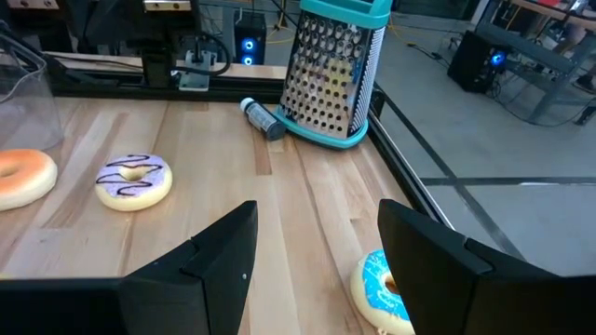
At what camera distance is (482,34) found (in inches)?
111.81

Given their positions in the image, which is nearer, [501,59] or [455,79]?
[501,59]

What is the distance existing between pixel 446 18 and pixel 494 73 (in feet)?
7.17

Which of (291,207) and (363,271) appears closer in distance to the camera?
(363,271)

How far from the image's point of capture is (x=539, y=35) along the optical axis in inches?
108.85

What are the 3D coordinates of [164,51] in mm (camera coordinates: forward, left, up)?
(489, 212, 189)

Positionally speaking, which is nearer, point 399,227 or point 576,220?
point 399,227

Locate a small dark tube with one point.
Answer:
(264, 118)

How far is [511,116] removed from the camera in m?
2.65

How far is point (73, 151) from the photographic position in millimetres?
405

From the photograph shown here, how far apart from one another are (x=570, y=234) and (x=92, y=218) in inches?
83.50

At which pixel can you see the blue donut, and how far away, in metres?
(384, 288), 0.281 metres

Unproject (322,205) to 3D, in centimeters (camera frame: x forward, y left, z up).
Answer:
(39.2, -3.5, -4.8)

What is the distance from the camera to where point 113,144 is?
16.81 inches

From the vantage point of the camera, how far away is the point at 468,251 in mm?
68

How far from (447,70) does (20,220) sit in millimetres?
3751

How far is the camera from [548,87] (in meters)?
2.53

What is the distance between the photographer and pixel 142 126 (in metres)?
0.47

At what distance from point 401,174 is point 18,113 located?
1.624 feet
